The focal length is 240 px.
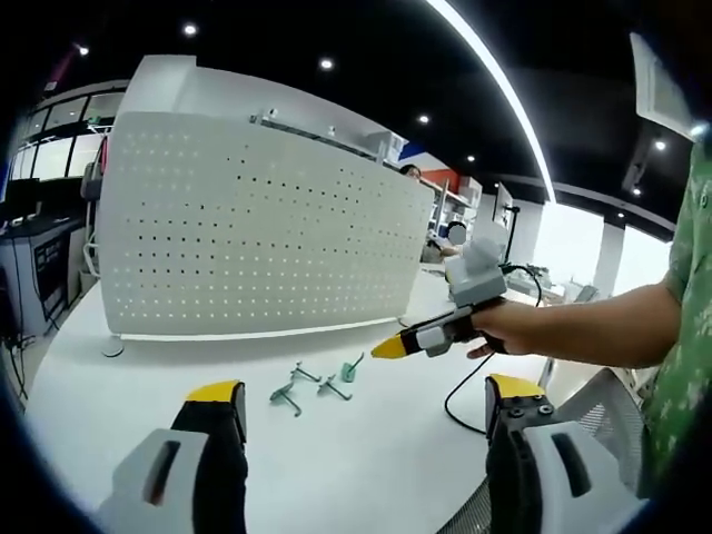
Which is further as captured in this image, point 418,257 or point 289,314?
point 418,257

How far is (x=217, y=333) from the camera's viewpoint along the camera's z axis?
1.162ft

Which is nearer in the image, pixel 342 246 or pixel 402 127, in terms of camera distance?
pixel 342 246

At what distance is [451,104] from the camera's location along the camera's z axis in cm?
247.1

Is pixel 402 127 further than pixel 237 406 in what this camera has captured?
Yes

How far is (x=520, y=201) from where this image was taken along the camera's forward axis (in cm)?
472.9

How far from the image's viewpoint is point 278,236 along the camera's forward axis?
1.241 ft

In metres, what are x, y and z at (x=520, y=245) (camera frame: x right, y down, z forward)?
(3.794, -0.655, 4.687)

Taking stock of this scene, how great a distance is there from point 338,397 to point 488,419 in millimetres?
270

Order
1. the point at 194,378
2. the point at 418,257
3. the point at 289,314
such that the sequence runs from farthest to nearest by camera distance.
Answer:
the point at 418,257
the point at 289,314
the point at 194,378

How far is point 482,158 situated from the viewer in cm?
397.5

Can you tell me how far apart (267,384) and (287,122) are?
7.618 feet

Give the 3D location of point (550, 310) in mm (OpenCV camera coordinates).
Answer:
(213, 43, 200)

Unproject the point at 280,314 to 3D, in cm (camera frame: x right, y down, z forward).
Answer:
(-15.3, 7.9, 42.5)

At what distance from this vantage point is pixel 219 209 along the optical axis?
30.4cm

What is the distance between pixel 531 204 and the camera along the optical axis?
451.8 centimetres

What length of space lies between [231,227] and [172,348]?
23.0 cm

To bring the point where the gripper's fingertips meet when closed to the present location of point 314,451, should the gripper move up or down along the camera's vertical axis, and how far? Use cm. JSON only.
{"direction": "down", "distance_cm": 15.1}

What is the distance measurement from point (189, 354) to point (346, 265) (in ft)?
1.143

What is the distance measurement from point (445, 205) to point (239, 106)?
3.852 m

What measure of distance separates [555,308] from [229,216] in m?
0.461

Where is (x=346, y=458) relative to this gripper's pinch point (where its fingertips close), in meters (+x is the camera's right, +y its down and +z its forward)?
(-0.014, 0.159, 0.079)

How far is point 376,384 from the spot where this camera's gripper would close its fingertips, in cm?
26.8

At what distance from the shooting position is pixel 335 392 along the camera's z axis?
0.319 meters

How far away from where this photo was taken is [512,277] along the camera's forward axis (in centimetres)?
296.8

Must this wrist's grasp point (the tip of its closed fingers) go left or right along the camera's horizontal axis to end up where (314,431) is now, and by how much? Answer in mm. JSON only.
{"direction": "left", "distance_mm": 55}

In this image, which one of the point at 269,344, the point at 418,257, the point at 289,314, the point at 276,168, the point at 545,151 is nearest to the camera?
the point at 276,168
